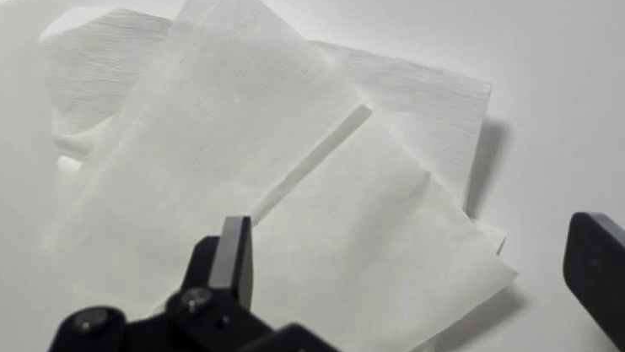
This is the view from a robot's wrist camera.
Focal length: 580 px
the surface at column 180, row 233 vs the surface at column 487, row 216, which is further away
Answer: The surface at column 180, row 233.
Which is nearer to us in this shot, the surface at column 110, row 210 or the surface at column 204, row 265?
Answer: The surface at column 204, row 265.
Tell me the distance from the camera to the surface at column 390, row 213. A rough figure will do.
Answer: 23 cm.
If you measured from the camera, would the surface at column 460, row 205 or the surface at column 13, row 213 be closer?
Answer: The surface at column 460, row 205.
Distance, the surface at column 13, row 213 to the surface at column 390, row 213? A rough figure will do.
Answer: 23 cm.
what is distance between the surface at column 204, row 265 and the surface at column 110, row 210
A rough figure will do.
Answer: 18 cm.
how far away is the surface at column 180, row 233 from the surface at column 460, row 205
A rough figure will do.
Answer: 14 cm.
